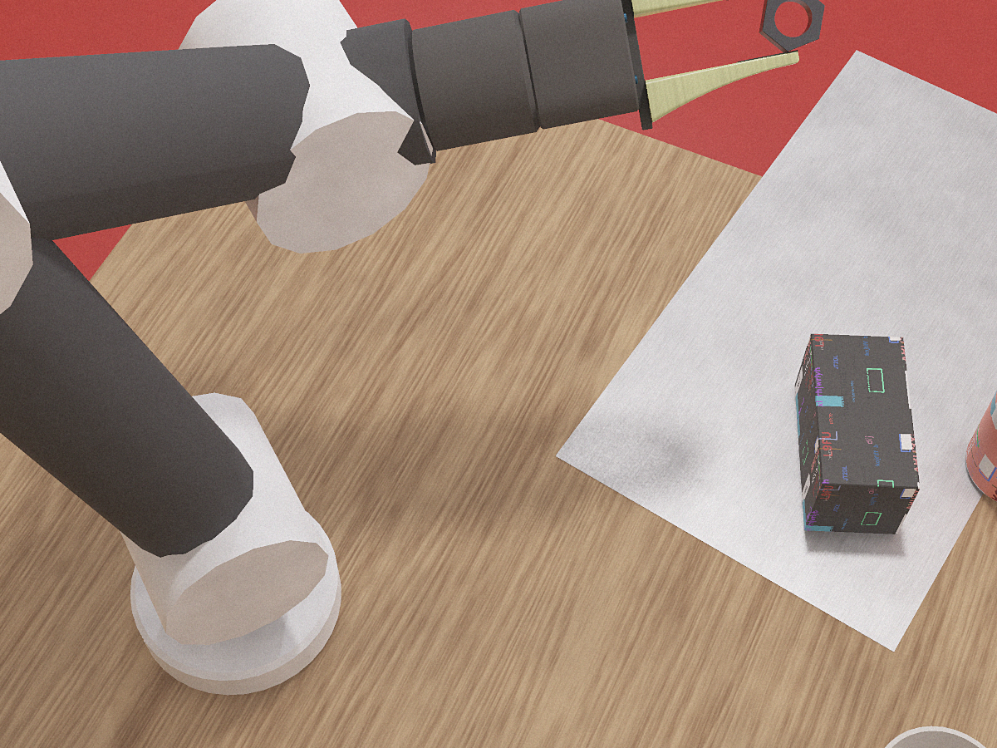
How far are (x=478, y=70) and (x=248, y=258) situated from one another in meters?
0.451

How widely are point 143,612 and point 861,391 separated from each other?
525 mm

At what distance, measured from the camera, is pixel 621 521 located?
1.112 m

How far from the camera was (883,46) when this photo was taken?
262.7cm

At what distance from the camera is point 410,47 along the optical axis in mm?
850

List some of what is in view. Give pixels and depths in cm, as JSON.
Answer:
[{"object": "nut", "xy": [783, 41], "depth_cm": 85.1}]

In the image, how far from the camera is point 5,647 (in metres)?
1.061

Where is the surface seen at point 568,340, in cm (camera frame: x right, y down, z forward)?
(5.5, -2.6, 119.6)

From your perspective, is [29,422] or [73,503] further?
[73,503]

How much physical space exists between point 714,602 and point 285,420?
13.72 inches

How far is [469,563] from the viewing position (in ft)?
3.590

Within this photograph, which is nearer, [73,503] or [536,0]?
[73,503]

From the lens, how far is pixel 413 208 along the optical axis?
1.266 metres

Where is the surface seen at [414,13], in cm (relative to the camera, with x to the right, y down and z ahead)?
(-14.8, -63.2, 267.0)

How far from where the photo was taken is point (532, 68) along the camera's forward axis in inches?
33.22

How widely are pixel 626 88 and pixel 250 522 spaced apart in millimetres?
338

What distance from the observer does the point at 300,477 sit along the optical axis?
1131mm

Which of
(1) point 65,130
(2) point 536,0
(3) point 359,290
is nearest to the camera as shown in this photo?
(1) point 65,130
